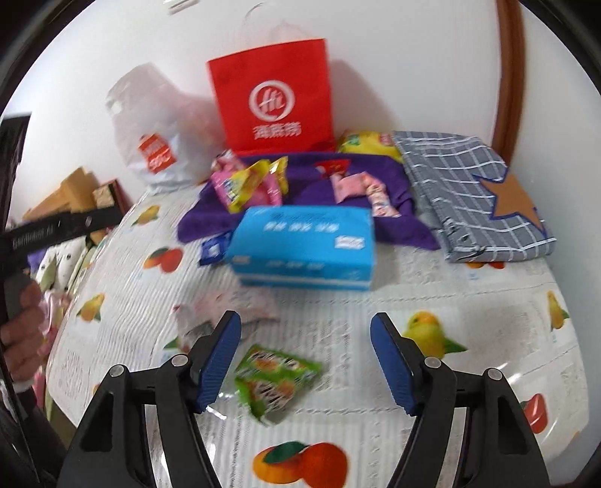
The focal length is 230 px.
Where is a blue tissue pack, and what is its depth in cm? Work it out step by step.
Position in the image: (295, 246)
Endpoints: (230, 243), (374, 249)
Span in pixels = √((374 - 230)² + (249 - 243)²) = 144 px
True span ≈ 15.1 cm
Depth = focal length · true span / span in pixels = 230 · 15.1 / 144 = 24.1 cm
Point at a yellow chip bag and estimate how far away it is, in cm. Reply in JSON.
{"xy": [361, 143], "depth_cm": 43.3}
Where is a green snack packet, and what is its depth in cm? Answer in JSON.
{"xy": [270, 377], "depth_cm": 15.6}
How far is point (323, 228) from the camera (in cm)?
24.1
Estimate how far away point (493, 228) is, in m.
0.267
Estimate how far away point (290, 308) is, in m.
0.249
